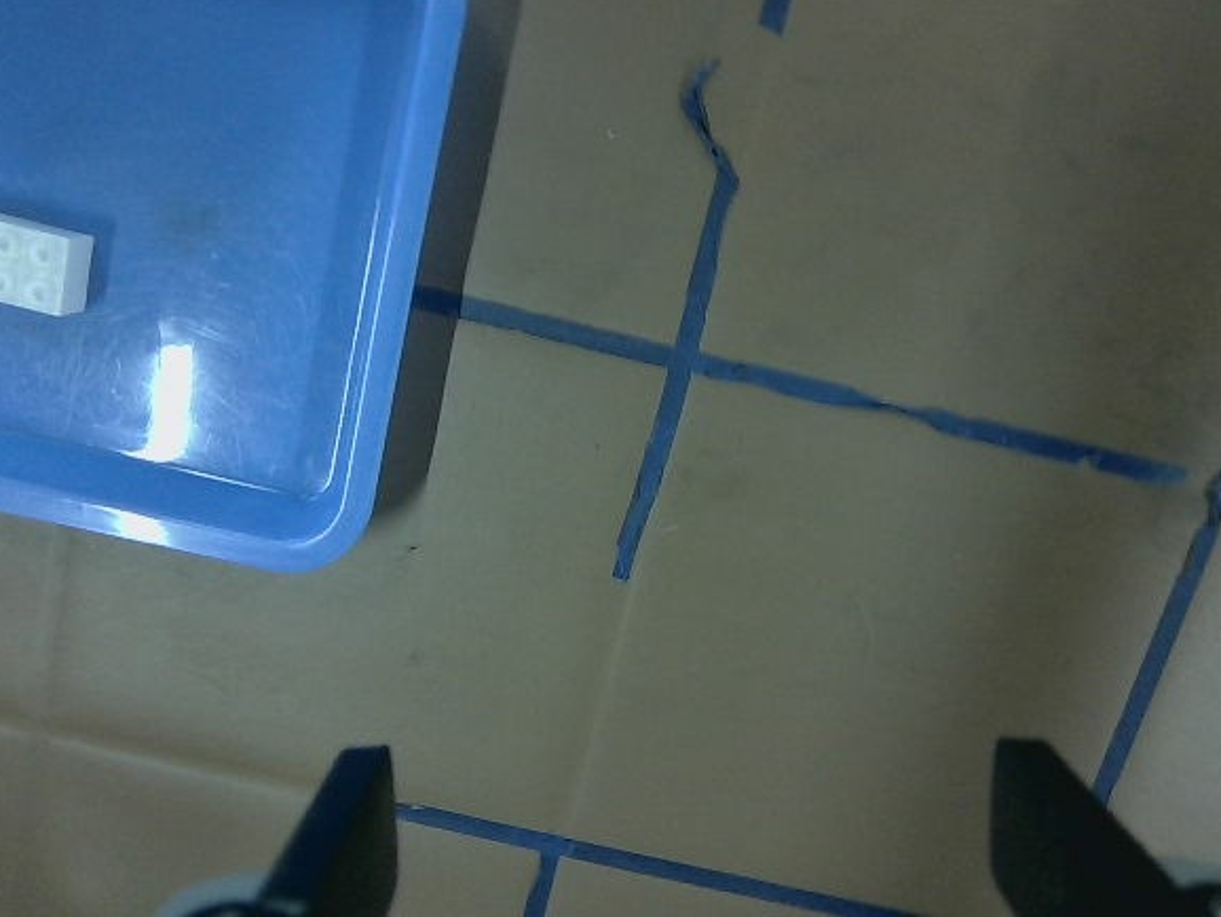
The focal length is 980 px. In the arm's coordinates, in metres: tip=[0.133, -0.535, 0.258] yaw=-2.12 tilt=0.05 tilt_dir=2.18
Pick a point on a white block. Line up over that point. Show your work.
White block: at (30, 267)
Where the gripper would land: (657, 447)
Gap right in the image ≈ -0.249 m
Gap up in the image ≈ 0.082 m
Image right, in the arm's axes = (cos(yaw), sin(yaw)) = (cos(-2.12), sin(-2.12)) = (-0.522, -0.853)
Image up, in the arm's axes = (-sin(yaw), cos(yaw)) = (0.853, -0.522)
Move = gap right × image right + gap up × image up = -0.249 × (-0.522, -0.853) + 0.082 × (0.853, -0.522) = (0.200, 0.170) m
Target = tip + move = (0.133, -0.535) + (0.200, 0.170) = (0.333, -0.365) m
Length of the move = √(0.200² + 0.170²) = 0.262 m
Lined up already (within 0.02 m)? 0.262 ≥ 0.02, so no
